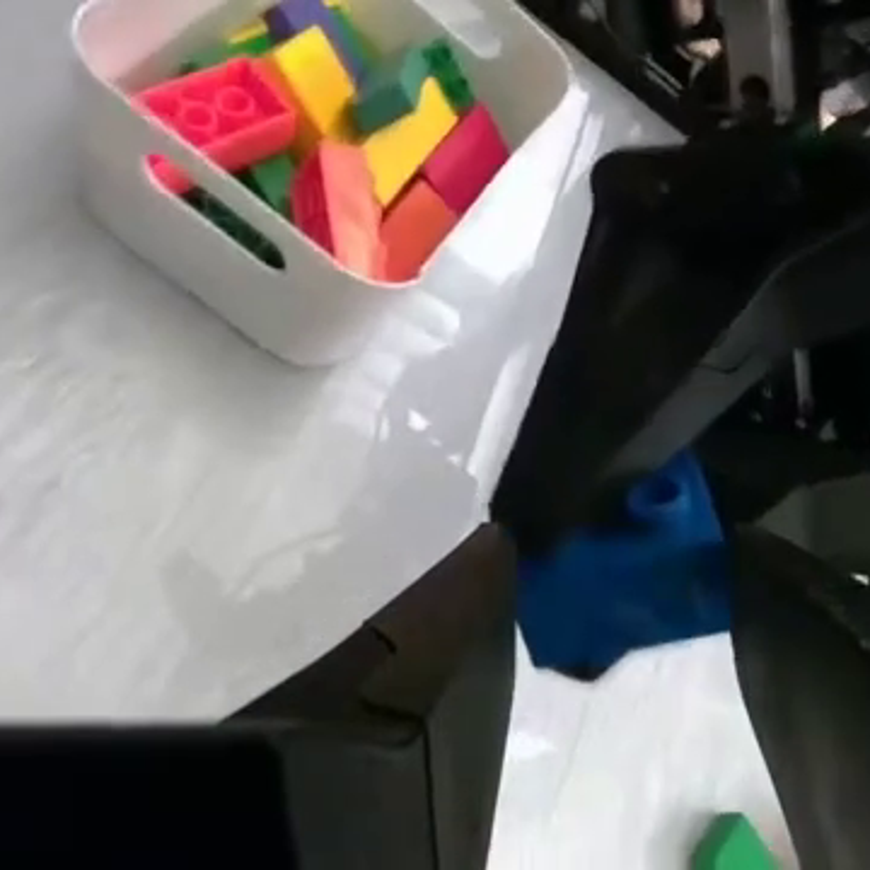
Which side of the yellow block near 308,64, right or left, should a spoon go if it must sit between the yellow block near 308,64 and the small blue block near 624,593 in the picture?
Right
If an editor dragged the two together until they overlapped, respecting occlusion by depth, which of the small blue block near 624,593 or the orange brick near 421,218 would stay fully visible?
The small blue block
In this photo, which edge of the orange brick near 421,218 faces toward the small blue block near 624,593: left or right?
Right
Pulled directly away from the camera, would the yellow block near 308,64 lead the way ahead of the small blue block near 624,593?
Yes
